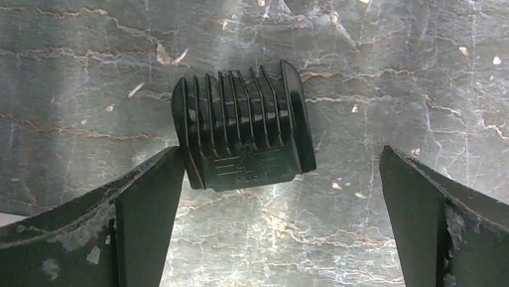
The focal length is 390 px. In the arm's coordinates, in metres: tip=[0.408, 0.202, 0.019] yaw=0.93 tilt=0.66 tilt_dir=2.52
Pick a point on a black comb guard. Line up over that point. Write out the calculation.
Black comb guard: at (243, 132)
Going straight down, the gripper lands at: (281, 157)
Gap right in the picture ≈ -0.012 m
Gap up in the picture ≈ 0.013 m
Picture right, in the arm's axes = (cos(yaw), sin(yaw)) = (cos(0.93), sin(0.93)) = (0.598, 0.802)
Picture up, in the arm's axes = (-sin(yaw), cos(yaw)) = (-0.802, 0.598)
Move = gap right · picture right + gap up · picture up = -0.012 · (0.598, 0.802) + 0.013 · (-0.802, 0.598) = (-0.018, -0.002) m
Target = tip + move = (0.408, 0.202) + (-0.018, -0.002) = (0.390, 0.200) m
Distance to move = √((-0.018)² + (-0.002)²) = 0.018 m
Lined up to begin with (within 0.02 m)? 0.018 < 0.02, so yes
